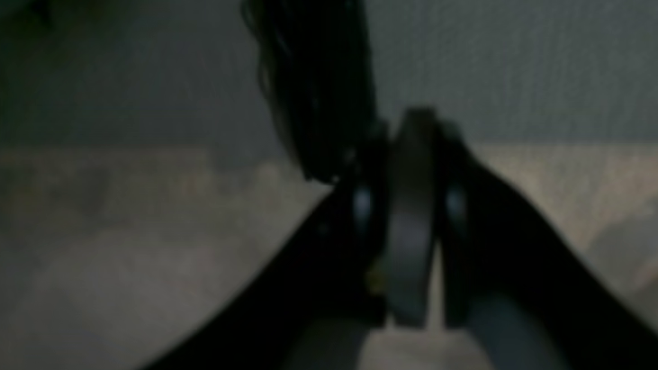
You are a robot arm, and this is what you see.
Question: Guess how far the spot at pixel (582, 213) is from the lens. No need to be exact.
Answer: 47 centimeters or so.

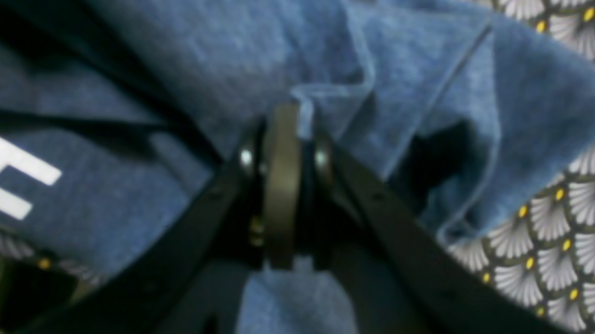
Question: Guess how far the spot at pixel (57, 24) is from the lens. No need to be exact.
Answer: 12 centimeters or so.

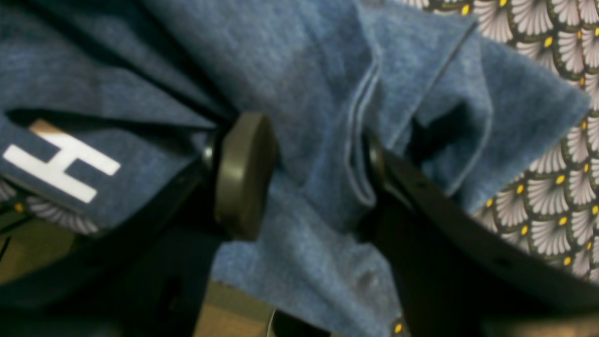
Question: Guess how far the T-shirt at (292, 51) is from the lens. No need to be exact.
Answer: 10 centimeters or so.

